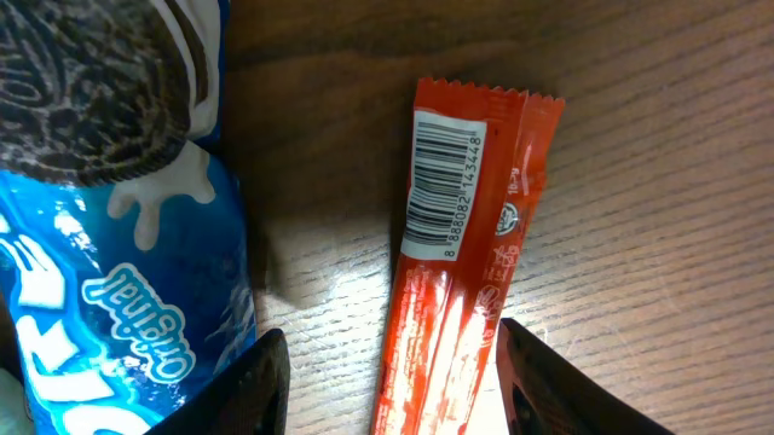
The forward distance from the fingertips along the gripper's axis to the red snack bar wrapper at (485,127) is 1.4 centimeters.
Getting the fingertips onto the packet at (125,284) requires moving 4.5 centimeters to the left, 3.2 centimeters up and 1.5 centimeters back.
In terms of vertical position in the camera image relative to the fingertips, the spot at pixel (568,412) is further down.
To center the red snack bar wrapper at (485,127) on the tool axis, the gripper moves 2.2 centimeters to the right and 5.3 centimeters up.
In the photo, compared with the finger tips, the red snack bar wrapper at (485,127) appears higher.
